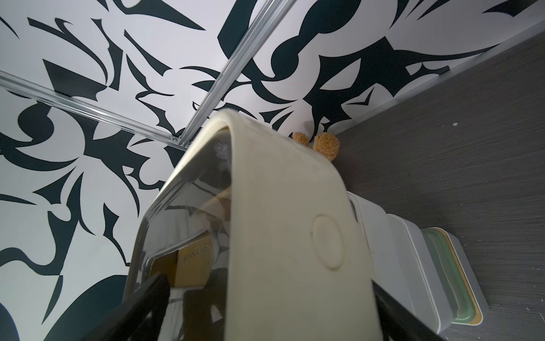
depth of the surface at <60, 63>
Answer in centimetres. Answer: approx. 50.2 cm
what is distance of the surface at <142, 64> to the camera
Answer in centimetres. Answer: approx. 49.4 cm
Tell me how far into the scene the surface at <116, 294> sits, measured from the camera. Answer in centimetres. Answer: approx. 57.4 cm
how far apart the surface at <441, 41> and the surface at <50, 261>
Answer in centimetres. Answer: approx. 107.6 cm
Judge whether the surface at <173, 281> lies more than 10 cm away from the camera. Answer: yes
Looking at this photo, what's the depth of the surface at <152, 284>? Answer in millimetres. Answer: approx. 83 mm
